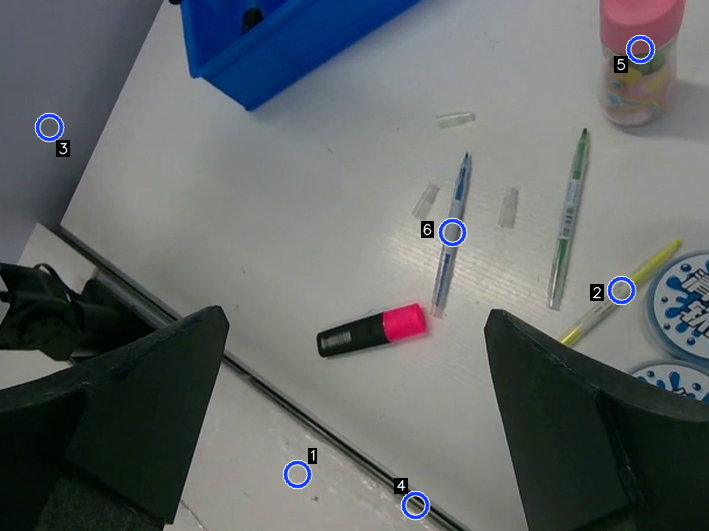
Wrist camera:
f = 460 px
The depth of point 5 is 10.0 in.
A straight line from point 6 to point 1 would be 10.1 in long.
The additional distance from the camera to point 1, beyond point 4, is 2.2 in.
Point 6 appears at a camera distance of 15.3 in.
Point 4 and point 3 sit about 28.6 in from each other.
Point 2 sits 12.4 in from the camera.
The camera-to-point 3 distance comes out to 27.3 in.
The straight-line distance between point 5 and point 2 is 6.2 in.
